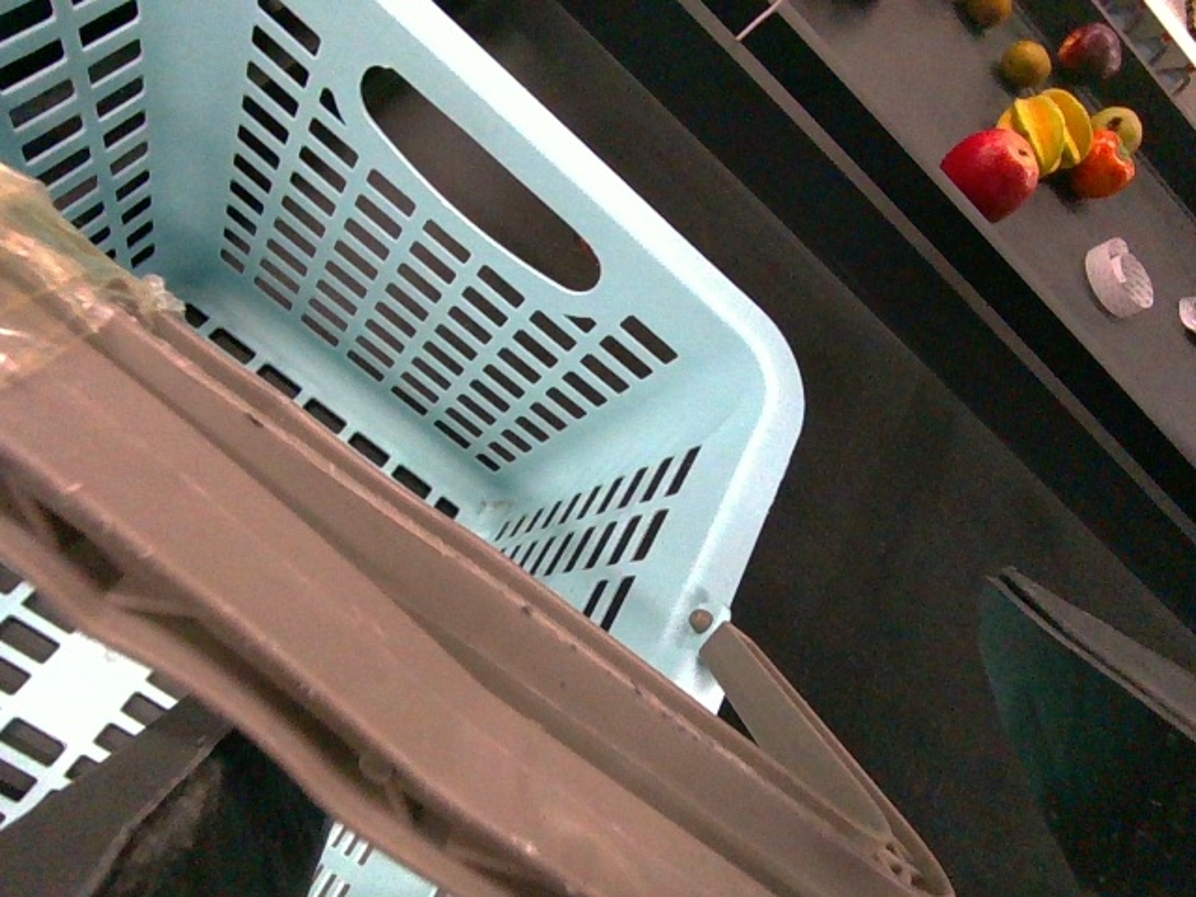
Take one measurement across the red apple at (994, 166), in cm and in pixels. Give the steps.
Real size ~ 8.8 cm
Opposite edges: (966, 138), (1024, 196)
Size in pixels = sqrt((1024 - 966)**2 + (196 - 138)**2) = 82 px
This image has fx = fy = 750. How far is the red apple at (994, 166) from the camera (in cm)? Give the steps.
Depth = focal length * real size / size in pixels = 750 * 8.8 / 82 = 80.5 cm
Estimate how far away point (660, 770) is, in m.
0.083
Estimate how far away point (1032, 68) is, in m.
1.001
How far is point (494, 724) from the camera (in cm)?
7.3
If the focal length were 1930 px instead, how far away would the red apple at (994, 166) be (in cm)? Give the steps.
Depth = focal length * real size / size in pixels = 1930 * 8.8 / 82 = 207.1 cm
